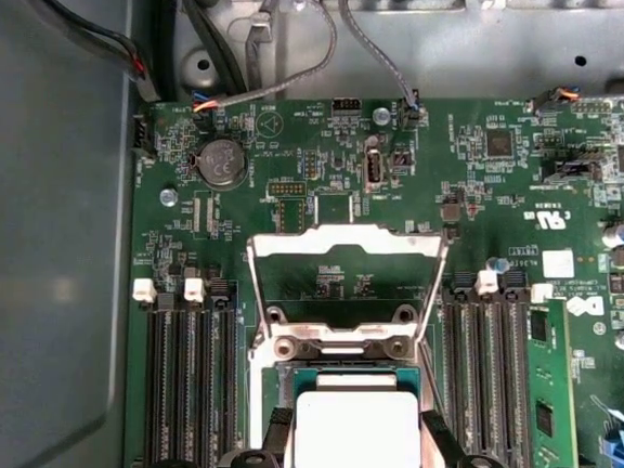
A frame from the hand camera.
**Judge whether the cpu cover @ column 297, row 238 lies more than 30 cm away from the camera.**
No

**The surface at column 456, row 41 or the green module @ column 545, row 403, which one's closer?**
Of the two, the green module @ column 545, row 403 and the surface at column 456, row 41, the one nearest the camera is the green module @ column 545, row 403.

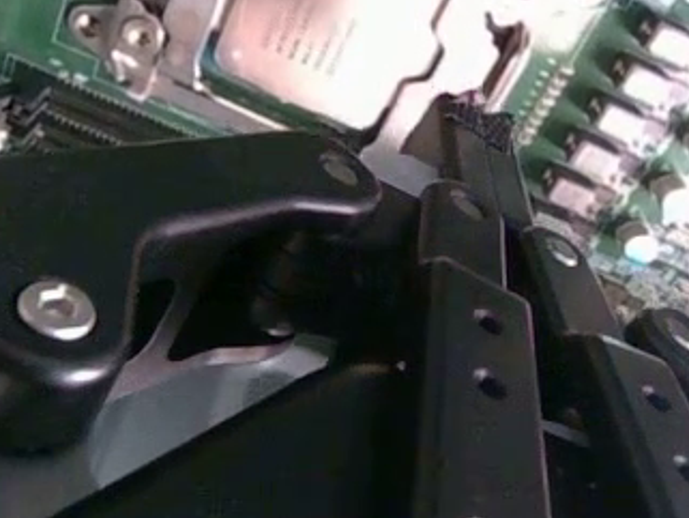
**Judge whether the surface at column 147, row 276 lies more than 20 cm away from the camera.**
No

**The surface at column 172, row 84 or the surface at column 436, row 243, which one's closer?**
Of the two, the surface at column 436, row 243 and the surface at column 172, row 84, the one nearest the camera is the surface at column 436, row 243.

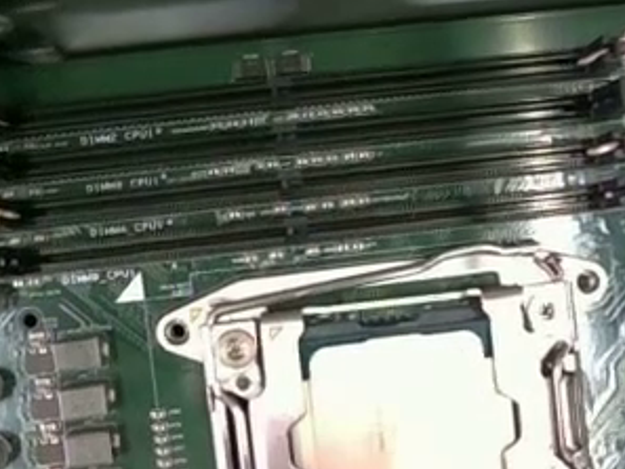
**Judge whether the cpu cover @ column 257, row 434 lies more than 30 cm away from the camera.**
No

